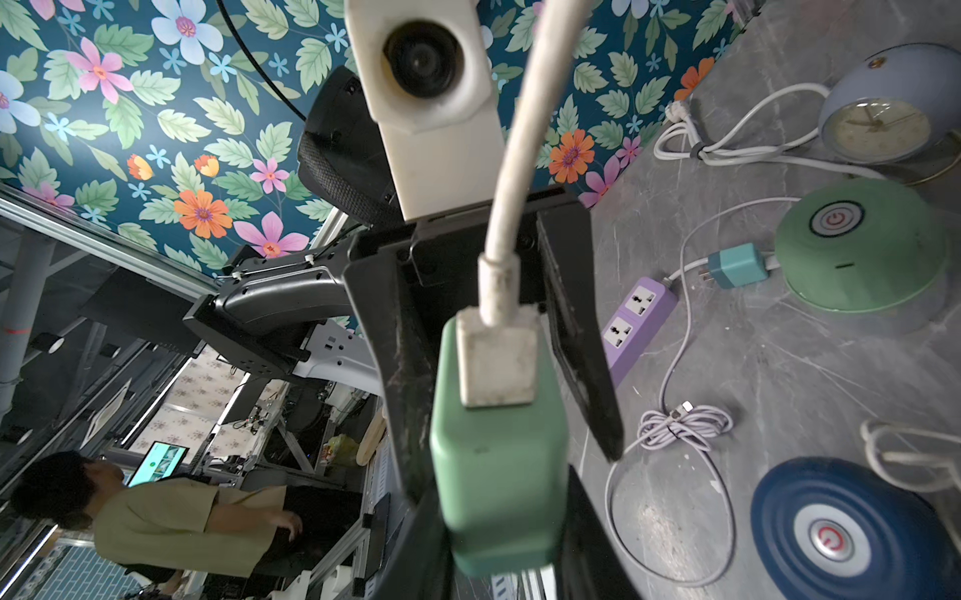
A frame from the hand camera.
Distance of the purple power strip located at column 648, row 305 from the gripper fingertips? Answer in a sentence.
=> From the end effector fingertips to the purple power strip located at column 648, row 305 it is 40 centimeters.
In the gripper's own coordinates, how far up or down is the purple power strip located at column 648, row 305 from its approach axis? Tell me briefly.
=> It's 12 centimeters down.
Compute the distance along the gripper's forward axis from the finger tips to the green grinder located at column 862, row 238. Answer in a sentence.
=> The forward distance from the fingertips along the tool axis to the green grinder located at column 862, row 238 is 16 centimeters.
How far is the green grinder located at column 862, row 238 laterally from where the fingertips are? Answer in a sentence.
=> Taken left-right from the claw, the green grinder located at column 862, row 238 is located 24 centimeters to the right.
